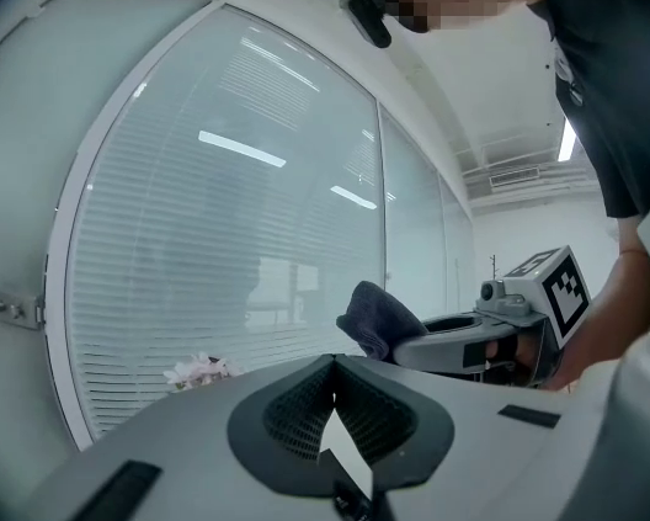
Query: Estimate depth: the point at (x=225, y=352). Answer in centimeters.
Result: approximately 41.0 cm
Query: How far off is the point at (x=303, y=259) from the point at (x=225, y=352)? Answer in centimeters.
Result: approximately 34.3 cm
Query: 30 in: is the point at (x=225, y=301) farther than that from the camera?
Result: nope
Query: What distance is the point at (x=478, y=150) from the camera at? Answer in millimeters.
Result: approximately 2032 mm
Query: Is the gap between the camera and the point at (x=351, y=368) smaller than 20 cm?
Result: yep
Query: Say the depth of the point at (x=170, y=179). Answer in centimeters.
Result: approximately 35.2 cm
